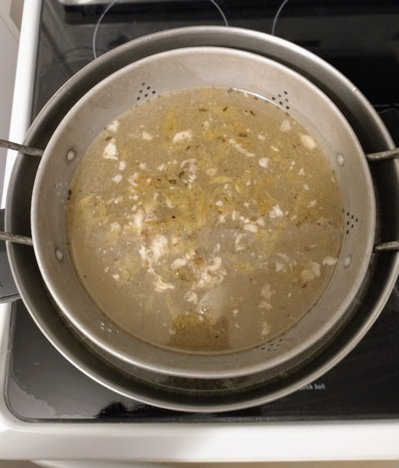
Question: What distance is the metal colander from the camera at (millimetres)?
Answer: 532 mm

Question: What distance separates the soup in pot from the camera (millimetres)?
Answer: 519 mm

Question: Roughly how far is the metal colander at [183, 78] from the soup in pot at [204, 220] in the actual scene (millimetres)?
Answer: 123 mm

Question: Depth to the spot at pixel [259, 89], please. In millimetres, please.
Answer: 533 mm

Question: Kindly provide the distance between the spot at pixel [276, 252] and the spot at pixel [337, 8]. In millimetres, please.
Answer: 222 mm

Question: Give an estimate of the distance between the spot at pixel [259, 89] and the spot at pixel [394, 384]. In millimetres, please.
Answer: 262 mm

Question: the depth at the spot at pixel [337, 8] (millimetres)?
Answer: 545 mm

